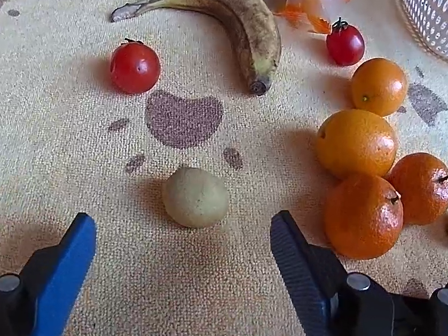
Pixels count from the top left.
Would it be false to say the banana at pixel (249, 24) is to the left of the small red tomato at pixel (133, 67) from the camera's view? Yes
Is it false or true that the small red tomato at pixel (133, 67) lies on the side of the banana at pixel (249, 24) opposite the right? True
